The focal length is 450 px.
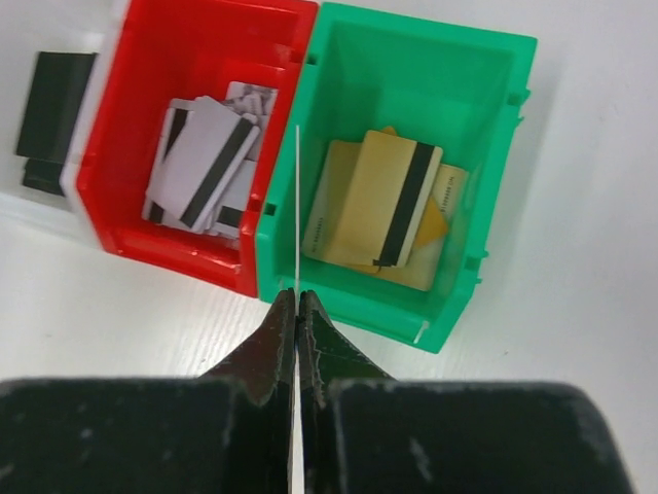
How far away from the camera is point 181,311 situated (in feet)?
1.086

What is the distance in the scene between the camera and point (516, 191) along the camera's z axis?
0.310 m

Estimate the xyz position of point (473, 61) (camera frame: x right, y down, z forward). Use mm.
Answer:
(82, -106, 258)

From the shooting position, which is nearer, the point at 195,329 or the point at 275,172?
the point at 275,172

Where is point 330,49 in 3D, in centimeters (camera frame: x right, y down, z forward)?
(0.1, -11.6, 26.3)

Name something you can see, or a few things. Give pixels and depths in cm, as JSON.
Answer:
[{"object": "green bin", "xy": [424, 51], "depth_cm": 26.1}, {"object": "red bin", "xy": [208, 31], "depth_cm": 29.8}]

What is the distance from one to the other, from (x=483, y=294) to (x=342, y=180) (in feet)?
0.406

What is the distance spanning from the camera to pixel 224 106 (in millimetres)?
312

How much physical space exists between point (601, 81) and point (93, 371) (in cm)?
42.4

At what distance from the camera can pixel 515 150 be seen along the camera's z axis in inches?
12.28

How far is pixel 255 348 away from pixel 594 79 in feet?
1.052

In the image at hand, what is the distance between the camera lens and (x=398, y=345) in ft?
1.018

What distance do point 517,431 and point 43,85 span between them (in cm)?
40.8

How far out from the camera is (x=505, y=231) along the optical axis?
1.012ft

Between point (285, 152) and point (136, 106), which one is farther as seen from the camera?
point (136, 106)

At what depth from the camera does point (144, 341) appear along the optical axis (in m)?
0.333

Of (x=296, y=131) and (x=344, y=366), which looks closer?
(x=344, y=366)

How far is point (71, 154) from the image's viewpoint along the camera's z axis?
268 millimetres
